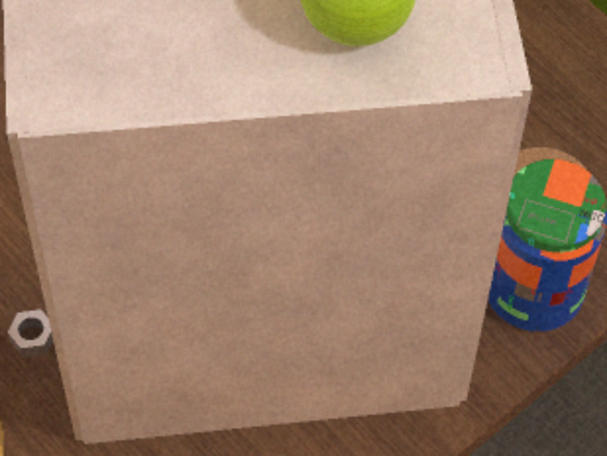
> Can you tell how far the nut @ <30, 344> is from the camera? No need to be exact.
Roughly 1.5 meters from the viewpoint.
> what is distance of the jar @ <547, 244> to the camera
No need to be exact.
Roughly 1.4 meters.
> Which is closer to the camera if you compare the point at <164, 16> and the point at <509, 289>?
Going with the point at <164, 16>.
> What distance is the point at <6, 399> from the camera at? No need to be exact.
Roughly 1.5 meters.
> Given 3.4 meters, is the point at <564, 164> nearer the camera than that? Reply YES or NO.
YES
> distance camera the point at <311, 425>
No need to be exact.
1.5 meters from the camera.
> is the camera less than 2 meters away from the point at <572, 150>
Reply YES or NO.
YES
